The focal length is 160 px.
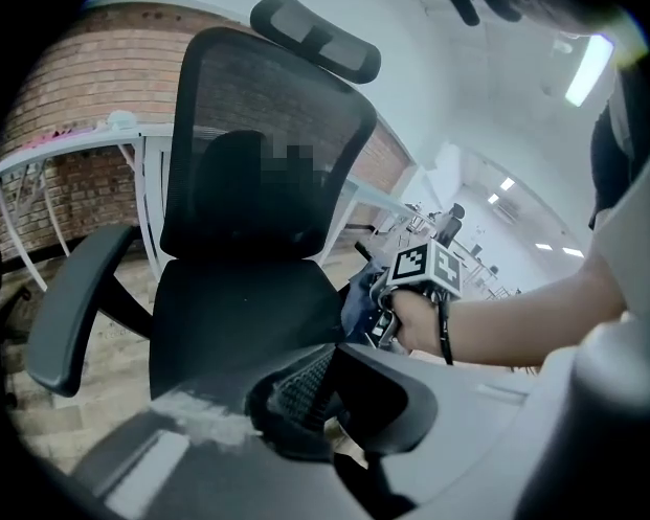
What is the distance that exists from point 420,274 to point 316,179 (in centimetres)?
35.1

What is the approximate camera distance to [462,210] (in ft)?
5.567

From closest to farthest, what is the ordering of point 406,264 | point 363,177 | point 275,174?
point 406,264 → point 275,174 → point 363,177

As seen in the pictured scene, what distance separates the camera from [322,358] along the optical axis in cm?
8.8

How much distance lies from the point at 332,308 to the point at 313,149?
1.407ft

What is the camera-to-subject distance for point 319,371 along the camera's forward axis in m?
0.084

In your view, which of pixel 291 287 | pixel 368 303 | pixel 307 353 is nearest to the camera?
pixel 307 353

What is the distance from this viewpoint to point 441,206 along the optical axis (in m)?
4.356

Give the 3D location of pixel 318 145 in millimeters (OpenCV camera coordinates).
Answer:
(-18, -290, 355)

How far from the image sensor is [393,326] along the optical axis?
210 mm

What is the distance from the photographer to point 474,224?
13.303 feet

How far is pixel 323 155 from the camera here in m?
0.375

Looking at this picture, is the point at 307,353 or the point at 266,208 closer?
the point at 307,353

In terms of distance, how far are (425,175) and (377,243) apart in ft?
5.360

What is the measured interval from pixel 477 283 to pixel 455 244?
137.7cm

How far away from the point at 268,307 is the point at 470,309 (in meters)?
0.378

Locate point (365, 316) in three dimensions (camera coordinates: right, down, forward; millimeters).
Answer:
(78, 109, 287)

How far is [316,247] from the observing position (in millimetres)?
535

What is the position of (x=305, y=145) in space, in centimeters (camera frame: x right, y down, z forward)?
(-5.0, -27.8, 33.9)

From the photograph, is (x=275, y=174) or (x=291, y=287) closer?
(x=275, y=174)

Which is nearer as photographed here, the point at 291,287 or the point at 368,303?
the point at 368,303

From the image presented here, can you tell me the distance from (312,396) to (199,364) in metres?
0.261

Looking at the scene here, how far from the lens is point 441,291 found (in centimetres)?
16.3
